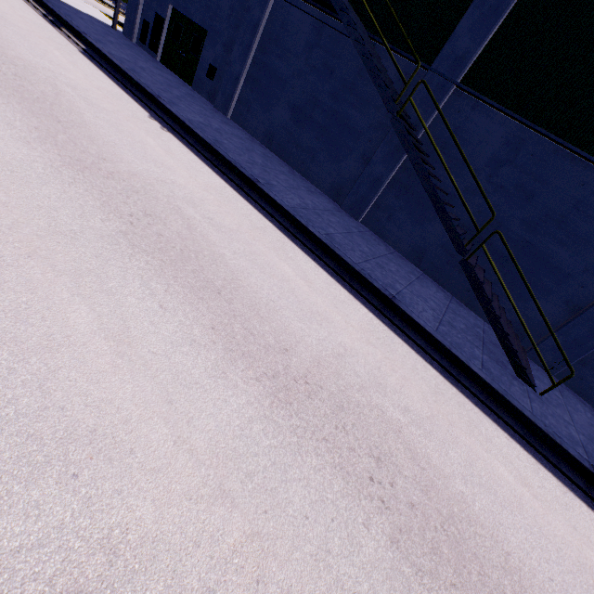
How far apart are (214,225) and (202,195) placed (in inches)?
48.2

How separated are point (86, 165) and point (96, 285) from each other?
307 centimetres

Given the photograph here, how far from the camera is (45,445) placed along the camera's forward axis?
213 centimetres

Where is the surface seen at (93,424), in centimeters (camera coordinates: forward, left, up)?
(237, 163, -102)

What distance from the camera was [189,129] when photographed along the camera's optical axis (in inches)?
364

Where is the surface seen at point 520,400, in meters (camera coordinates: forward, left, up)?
(6.49, -4.88, -2.26)

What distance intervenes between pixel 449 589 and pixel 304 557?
63.3 inches

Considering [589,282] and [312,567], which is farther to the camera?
[589,282]

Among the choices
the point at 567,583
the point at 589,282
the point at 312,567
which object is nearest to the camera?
the point at 312,567

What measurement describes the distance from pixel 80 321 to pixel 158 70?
15645mm

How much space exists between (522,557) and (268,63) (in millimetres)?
15807

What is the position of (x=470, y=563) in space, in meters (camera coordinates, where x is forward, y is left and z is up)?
(3.17, -1.85, -2.85)

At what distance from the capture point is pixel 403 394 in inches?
191

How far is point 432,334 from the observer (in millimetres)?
6691

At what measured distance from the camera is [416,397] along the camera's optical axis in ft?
16.4

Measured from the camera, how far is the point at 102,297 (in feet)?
10.8

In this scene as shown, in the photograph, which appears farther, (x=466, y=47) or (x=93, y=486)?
(x=466, y=47)

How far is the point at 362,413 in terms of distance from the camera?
4.04m

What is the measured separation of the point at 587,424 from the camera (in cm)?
754

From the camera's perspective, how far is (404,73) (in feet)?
31.9

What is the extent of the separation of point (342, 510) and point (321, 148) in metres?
11.9

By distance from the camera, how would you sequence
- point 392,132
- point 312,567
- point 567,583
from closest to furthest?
point 312,567
point 567,583
point 392,132

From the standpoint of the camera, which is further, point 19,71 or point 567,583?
point 19,71
